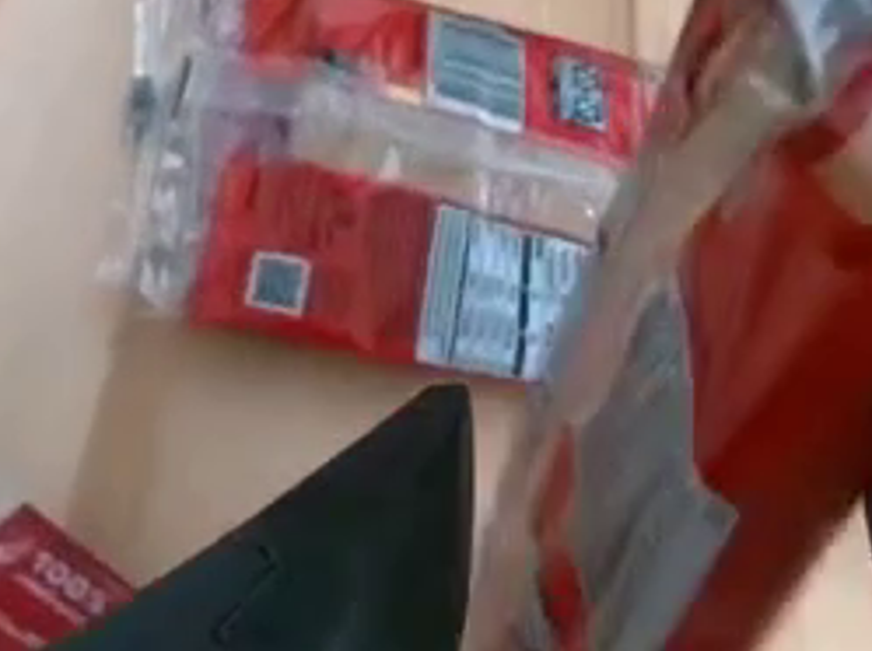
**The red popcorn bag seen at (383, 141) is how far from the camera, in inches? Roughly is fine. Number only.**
11

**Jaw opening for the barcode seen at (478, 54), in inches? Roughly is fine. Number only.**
1

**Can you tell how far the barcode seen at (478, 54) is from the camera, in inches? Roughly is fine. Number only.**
12

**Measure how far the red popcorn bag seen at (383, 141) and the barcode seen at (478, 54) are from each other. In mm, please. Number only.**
44

